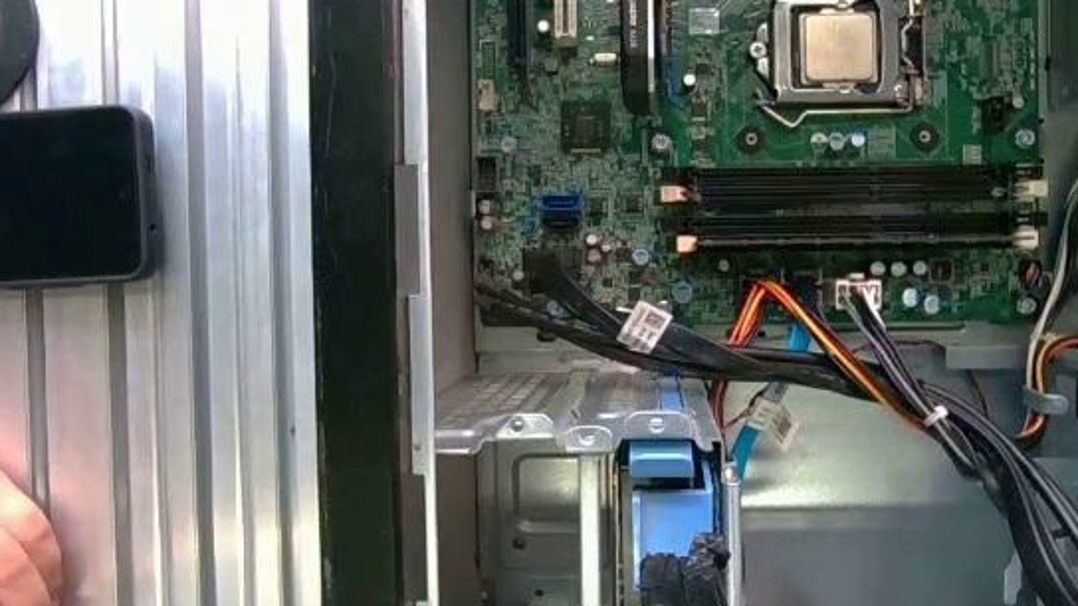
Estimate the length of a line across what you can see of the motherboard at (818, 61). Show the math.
True span ~ 24.3 cm
Edges: (476, 61), (1039, 61)
Span in pixels = 1039 - 476 = 563 px
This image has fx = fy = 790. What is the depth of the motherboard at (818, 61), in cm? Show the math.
Distance = focal length * true span / span in pixels = 790 * 24.3 / 563 = 34.1 cm
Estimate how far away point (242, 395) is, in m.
0.363
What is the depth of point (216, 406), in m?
0.363
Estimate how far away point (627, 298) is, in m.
0.339
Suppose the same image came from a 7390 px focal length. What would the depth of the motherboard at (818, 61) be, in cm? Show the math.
Distance = focal length * true span / span in pixels = 7390 * 24.3 / 563 = 319.0 cm
